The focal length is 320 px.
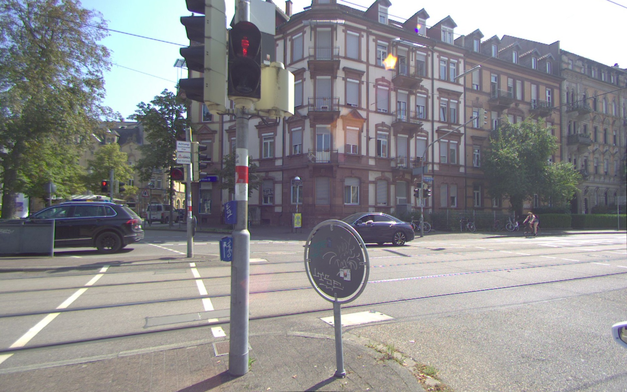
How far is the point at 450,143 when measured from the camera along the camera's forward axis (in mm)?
29451

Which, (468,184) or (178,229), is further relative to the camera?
(468,184)

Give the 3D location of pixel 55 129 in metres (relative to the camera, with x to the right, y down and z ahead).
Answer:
(-13.09, -3.31, 16.16)

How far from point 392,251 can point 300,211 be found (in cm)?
1352

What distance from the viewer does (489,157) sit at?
1022 inches

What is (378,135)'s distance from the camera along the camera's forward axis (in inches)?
1043

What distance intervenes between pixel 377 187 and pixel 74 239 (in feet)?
67.3

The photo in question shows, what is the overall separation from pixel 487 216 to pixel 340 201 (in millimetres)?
11447

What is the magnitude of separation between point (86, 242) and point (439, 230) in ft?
65.9

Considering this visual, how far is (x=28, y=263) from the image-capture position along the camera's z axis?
8500mm

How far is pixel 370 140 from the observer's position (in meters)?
25.8

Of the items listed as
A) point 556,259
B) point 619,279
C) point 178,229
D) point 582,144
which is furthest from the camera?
point 582,144

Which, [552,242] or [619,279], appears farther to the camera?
[552,242]

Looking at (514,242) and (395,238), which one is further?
(514,242)

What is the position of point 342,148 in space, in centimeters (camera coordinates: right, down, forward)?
(199, -364, 2448)

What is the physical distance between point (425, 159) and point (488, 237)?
1066cm

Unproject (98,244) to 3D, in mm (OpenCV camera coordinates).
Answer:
(-6978, 1428, 10332)

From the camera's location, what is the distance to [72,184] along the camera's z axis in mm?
47151

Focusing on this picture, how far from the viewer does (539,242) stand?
15383mm

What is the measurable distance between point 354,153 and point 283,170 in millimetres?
5822

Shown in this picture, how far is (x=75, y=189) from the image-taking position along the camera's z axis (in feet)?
159

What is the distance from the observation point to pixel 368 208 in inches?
1006

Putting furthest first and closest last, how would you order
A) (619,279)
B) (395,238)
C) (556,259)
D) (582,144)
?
(582,144) → (395,238) → (556,259) → (619,279)
